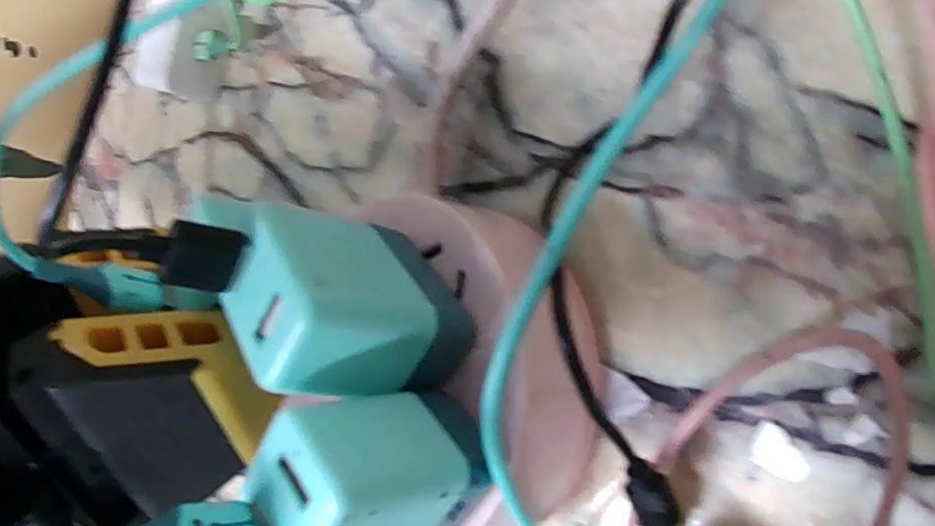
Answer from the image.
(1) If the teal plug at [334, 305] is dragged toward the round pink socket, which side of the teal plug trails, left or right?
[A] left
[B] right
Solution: [A]
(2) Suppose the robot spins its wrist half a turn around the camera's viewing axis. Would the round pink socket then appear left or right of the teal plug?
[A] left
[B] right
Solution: [A]
